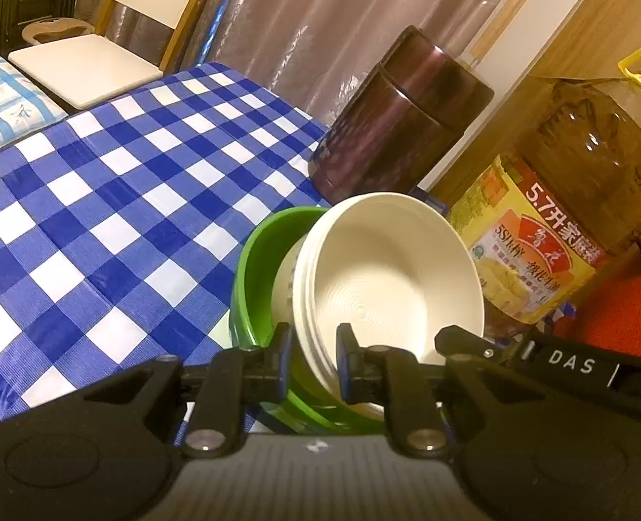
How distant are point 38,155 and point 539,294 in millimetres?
465

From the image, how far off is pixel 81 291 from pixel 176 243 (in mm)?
82

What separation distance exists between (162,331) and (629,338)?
48.3 cm

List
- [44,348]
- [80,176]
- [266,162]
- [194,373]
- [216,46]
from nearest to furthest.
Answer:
[194,373], [44,348], [80,176], [266,162], [216,46]

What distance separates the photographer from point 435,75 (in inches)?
11.82

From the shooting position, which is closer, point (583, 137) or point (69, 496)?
point (69, 496)

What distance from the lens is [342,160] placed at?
377 mm

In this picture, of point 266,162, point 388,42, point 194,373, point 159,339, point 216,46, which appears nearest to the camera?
point 194,373

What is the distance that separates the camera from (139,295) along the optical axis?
0.22 m

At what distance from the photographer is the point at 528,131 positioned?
1.003ft

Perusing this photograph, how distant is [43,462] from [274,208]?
31.1cm

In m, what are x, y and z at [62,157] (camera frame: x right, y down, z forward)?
(-0.209, -0.080, 0.244)

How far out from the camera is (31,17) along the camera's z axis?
3.770 ft

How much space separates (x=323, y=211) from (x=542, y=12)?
1.729 ft

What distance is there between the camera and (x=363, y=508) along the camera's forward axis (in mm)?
47

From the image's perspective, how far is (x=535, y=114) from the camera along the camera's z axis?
0.30m

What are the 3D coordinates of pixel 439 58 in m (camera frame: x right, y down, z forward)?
(0.108, -0.179, 0.291)

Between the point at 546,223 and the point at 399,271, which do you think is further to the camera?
the point at 546,223

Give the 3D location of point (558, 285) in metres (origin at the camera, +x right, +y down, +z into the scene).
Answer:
(0.230, 0.027, 0.313)

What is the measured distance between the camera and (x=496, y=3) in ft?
3.00

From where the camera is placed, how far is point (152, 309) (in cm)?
22.2

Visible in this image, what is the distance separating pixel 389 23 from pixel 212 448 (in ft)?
4.43

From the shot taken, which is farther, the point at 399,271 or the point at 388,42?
the point at 388,42
